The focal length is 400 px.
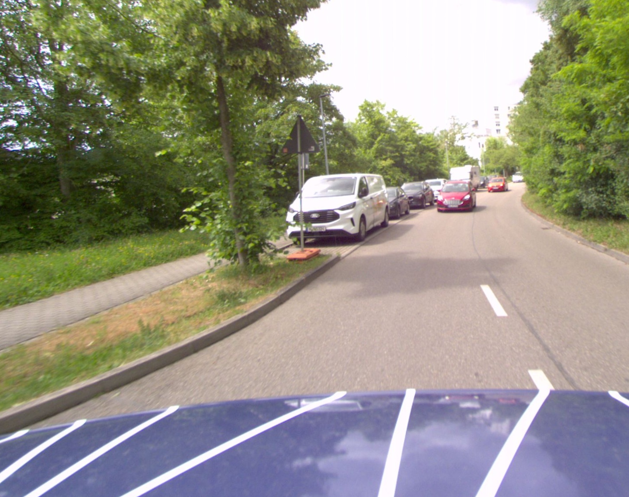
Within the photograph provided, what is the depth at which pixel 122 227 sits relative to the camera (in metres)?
15.2

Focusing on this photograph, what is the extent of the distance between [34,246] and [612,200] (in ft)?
52.3

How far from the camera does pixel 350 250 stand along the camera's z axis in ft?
34.2

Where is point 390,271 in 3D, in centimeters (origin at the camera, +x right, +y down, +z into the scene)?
(157, 46, 782)

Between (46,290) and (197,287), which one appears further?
(46,290)

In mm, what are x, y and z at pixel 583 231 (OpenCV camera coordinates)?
(7004, -337, 9029)

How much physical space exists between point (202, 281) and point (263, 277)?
1116 mm

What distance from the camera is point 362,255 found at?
9779 mm

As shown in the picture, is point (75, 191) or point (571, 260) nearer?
point (571, 260)

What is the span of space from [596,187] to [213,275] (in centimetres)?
867

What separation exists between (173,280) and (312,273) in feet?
9.31

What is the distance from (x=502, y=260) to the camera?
26.6 feet

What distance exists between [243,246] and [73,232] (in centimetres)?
914

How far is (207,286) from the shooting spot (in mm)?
7683

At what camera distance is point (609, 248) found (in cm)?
721

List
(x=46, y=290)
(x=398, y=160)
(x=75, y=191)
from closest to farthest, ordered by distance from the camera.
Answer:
(x=46, y=290)
(x=75, y=191)
(x=398, y=160)

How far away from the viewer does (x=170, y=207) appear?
54.8ft

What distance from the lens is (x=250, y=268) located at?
7.24 metres

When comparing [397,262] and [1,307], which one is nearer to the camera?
[1,307]

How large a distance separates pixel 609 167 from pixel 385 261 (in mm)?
5469

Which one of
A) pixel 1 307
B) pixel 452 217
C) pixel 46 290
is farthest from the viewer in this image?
pixel 452 217

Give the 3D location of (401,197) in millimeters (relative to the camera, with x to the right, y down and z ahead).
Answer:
(4039, -2266, 17394)

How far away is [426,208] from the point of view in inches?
918
